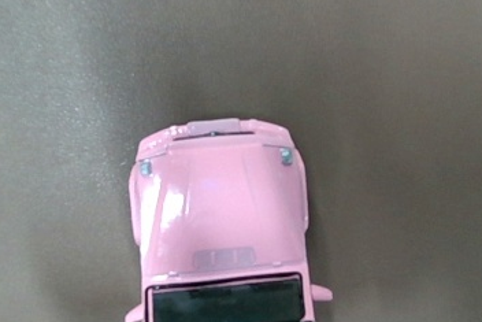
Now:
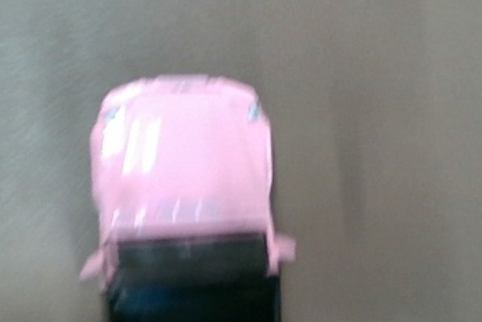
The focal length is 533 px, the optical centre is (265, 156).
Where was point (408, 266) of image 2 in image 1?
out of view
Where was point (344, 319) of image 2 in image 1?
out of view
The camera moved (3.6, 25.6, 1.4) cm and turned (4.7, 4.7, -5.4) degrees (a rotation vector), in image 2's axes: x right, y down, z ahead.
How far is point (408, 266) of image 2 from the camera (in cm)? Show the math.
Match in image 1: out of view, so can't triangulate
Depth ≈ 18.6 cm
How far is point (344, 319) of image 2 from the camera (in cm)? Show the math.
Match in image 1: out of view, so can't triangulate
Depth ≈ 18.2 cm
